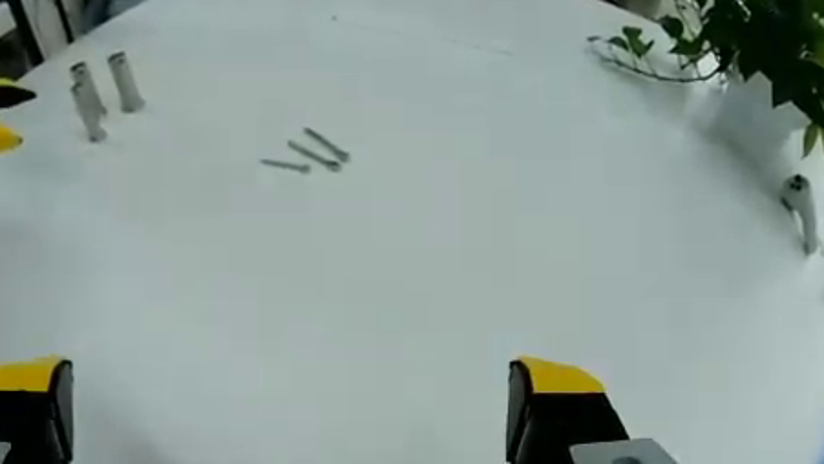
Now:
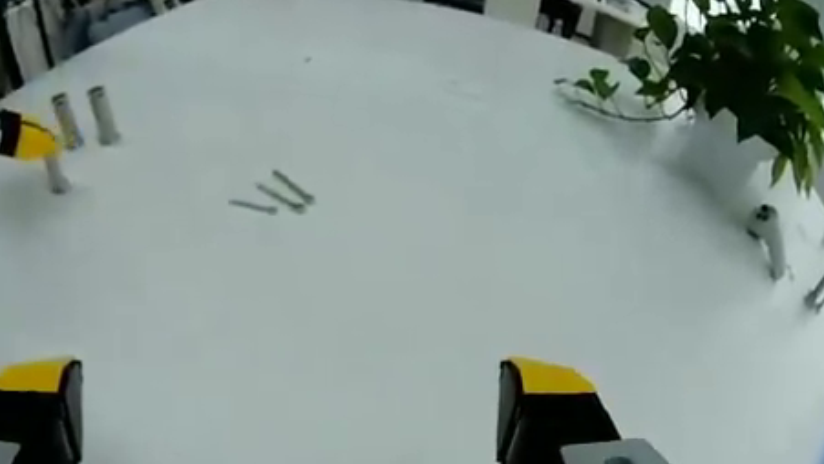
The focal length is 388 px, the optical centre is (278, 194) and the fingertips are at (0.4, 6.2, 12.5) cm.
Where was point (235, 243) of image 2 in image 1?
[266, 204]
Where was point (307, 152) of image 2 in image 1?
[336, 108]
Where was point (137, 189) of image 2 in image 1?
[163, 154]
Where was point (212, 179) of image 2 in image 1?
[239, 142]
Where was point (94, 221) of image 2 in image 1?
[119, 191]
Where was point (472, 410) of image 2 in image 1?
[490, 388]
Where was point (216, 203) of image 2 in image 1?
[244, 166]
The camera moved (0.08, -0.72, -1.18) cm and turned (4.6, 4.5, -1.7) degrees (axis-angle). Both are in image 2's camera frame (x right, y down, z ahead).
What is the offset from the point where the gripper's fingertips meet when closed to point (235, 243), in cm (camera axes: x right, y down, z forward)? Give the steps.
Same point in image 1: (266, 204)
Lens distortion: small
Corrected for the turn = (266, 204) rotated by (-4.6, -4.5, 1.7) degrees = (234, 235)
Shift in y = 235 - 243 = -8 px, too small to triangulate
Depth by eye: about 28.6 cm
Right of the camera = (x - centre x) * depth / focal length = (235 - 278) * 28.6 / 388 = -3.2 cm
Down from the camera = (y - centre y) * depth / focal length = (243 - 194) * 28.6 / 388 = 3.6 cm
From the fingertips = (right, down, depth) - fingertips = (-3.2, 3.6, 28.6) - (0.4, 6.2, 12.5) = (-3.6, -2.6, 16.1) cm
Would the fingertips close on that exact spot? no
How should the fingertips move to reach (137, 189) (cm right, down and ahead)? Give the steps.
Same point in image 1: (163, 154)
Lens distortion: small
Corrected for the turn = (163, 154) rotated by (-4.6, -4.5, 1.7) degrees = (131, 181)
Shift in y = 181 - 189 = -8 px, too small to triangulate
Depth by eye: about 34.0 cm
Right of the camera: about -12.9 cm
Down from the camera: about -0.5 cm
From the fingertips = (right, down, depth) - fingertips = (-12.9, -0.5, 34.0) - (0.4, 6.2, 12.5) = (-13.3, -6.7, 21.5) cm
Would the fingertips close on that exact spot? no
